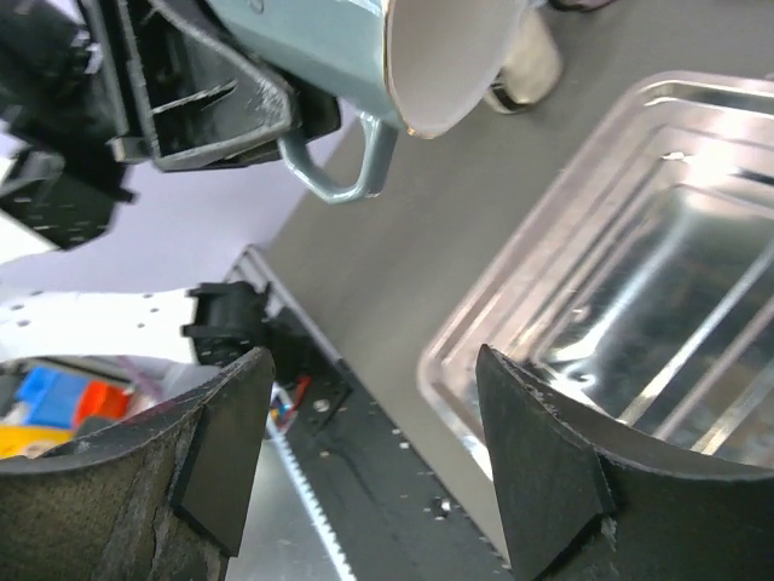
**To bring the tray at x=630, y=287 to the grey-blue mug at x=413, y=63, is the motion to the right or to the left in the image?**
Left

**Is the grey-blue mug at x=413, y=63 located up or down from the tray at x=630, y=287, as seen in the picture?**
Up

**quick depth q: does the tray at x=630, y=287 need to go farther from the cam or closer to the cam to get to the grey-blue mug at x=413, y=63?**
Closer

